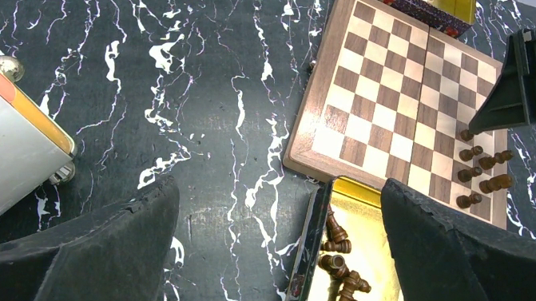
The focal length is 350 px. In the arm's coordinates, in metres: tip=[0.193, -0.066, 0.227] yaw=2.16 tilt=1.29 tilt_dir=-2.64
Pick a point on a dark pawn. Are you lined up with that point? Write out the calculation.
Dark pawn: pixel (466, 200)
Going straight down, the gripper lands at: (217, 242)
Error right in the image ~ 0.281 m
Error up in the image ~ 0.054 m
Image right, in the arm's axes = (cos(yaw), sin(yaw)) = (cos(2.16), sin(2.16)) = (-0.556, 0.831)
Image up, in the arm's axes = (-sin(yaw), cos(yaw)) = (-0.831, -0.556)
Move = error right * image right + error up * image up = 0.281 * (-0.556, 0.831) + 0.054 * (-0.831, -0.556) = (-0.201, 0.203) m
Target = tip + move = (0.193, -0.066) + (-0.201, 0.203) = (-0.008, 0.137) m
Distance to move = sqrt((-0.201)**2 + 0.203**2) = 0.286 m
Lined up (within 0.02 m)? 0.286 >= 0.02, so no
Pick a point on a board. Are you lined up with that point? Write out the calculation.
Board: pixel (399, 85)
Going straight down, the gripper lands at: (217, 242)
Error right in the image ~ 0.217 m
Error up in the image ~ 0.205 m
Image right, in the arm's axes = (cos(yaw), sin(yaw)) = (cos(2.16), sin(2.16)) = (-0.556, 0.831)
Image up, in the arm's axes = (-sin(yaw), cos(yaw)) = (-0.831, -0.556)
Move = error right * image right + error up * image up = 0.217 * (-0.556, 0.831) + 0.205 * (-0.831, -0.556) = (-0.291, 0.066) m
Target = tip + move = (0.193, -0.066) + (-0.291, 0.066) = (-0.098, 0.000) m
Distance to move = sqrt((-0.291)**2 + 0.066**2) = 0.298 m
Lined up (within 0.02 m)? 0.298 >= 0.02, so no
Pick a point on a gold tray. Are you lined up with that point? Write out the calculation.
Gold tray: pixel (355, 198)
Going straight down, the gripper lands at: (217, 242)
Error right in the image ~ 0.149 m
Error up in the image ~ 0.053 m
Image right, in the arm's axes = (cos(yaw), sin(yaw)) = (cos(2.16), sin(2.16)) = (-0.556, 0.831)
Image up, in the arm's axes = (-sin(yaw), cos(yaw)) = (-0.831, -0.556)
Move = error right * image right + error up * image up = 0.149 * (-0.556, 0.831) + 0.053 * (-0.831, -0.556) = (-0.127, 0.094) m
Target = tip + move = (0.193, -0.066) + (-0.127, 0.094) = (0.066, 0.028) m
Distance to move = sqrt((-0.127)**2 + 0.094**2) = 0.158 m
Lined up (within 0.02 m)? 0.158 >= 0.02, so no
